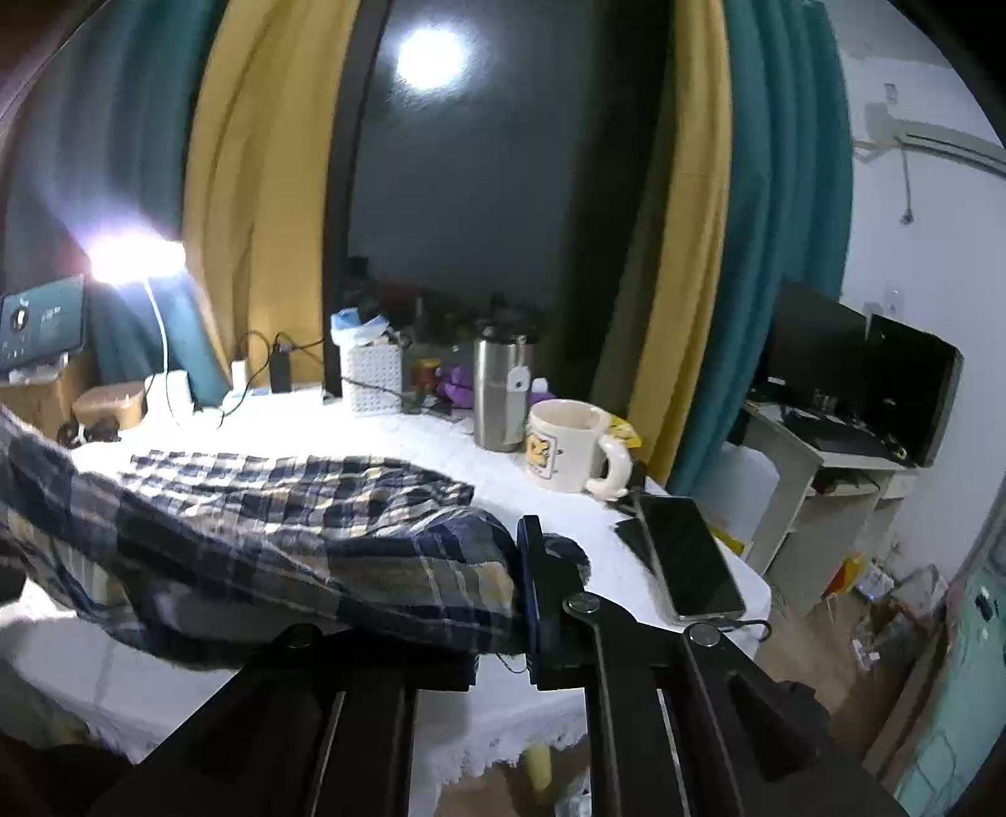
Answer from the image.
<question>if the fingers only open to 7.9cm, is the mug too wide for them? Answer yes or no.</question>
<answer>Yes.</answer>
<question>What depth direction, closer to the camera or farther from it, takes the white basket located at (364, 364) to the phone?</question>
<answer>closer</answer>
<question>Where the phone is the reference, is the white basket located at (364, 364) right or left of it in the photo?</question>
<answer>left</answer>
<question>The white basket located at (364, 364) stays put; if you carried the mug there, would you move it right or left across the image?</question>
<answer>left</answer>
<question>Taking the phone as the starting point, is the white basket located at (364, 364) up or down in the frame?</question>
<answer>up</answer>
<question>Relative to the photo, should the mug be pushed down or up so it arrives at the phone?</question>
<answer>down</answer>
